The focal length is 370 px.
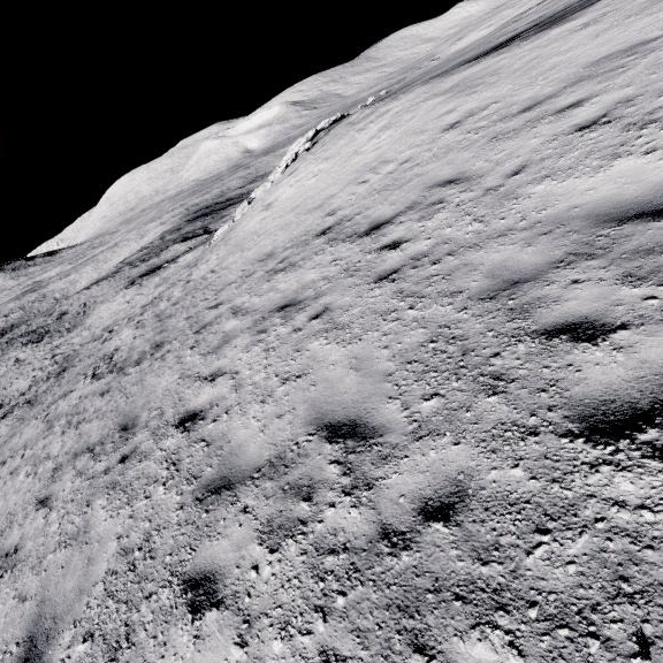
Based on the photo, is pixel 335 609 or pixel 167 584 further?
pixel 167 584

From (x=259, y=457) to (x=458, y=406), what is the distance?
2.39 m

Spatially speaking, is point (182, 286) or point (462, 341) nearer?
point (462, 341)

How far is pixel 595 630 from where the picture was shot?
1.78m

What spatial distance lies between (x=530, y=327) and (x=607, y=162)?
3.31 meters

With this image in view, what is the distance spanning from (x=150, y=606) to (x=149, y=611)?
0.17 feet

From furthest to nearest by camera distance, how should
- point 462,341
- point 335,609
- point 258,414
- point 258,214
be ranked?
point 258,214 → point 258,414 → point 462,341 → point 335,609

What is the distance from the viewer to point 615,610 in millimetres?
1802

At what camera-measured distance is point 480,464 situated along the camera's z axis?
9.08 ft

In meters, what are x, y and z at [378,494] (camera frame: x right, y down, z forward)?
(0.39, 1.37, 3.05)

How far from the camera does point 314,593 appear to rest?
106 inches

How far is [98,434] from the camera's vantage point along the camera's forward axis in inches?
327

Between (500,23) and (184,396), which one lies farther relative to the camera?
(500,23)

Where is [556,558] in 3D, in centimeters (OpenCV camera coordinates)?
(131, 133, 209)

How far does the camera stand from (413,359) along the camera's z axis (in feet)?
13.5

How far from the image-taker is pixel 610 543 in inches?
79.4

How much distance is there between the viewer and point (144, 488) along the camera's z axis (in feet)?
17.2

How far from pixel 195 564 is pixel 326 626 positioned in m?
1.73

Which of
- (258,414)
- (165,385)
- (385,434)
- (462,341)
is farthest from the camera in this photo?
(165,385)

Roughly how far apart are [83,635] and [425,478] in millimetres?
3833

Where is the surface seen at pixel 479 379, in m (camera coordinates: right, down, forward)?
(1.39, 0.45, 3.42)

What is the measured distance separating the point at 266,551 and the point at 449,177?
7.33 metres

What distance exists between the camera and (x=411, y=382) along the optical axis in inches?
152
